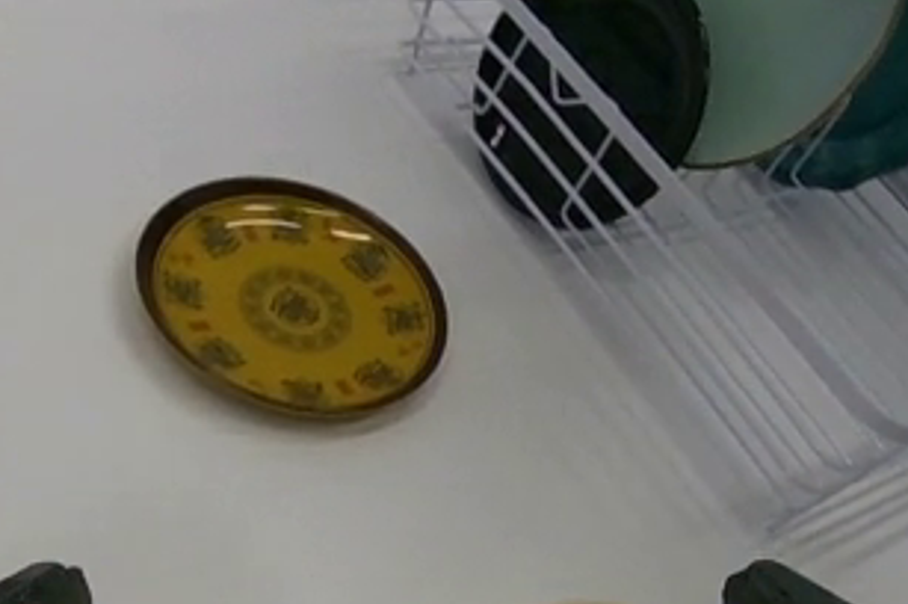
A person stands in front of the camera, facing it. Which of their hands, left or right, is farther from the yellow plate located at (288, 294)? left
Which way should the camera pan to push the yellow plate located at (288, 294) further from the centre of the view, left or right? right
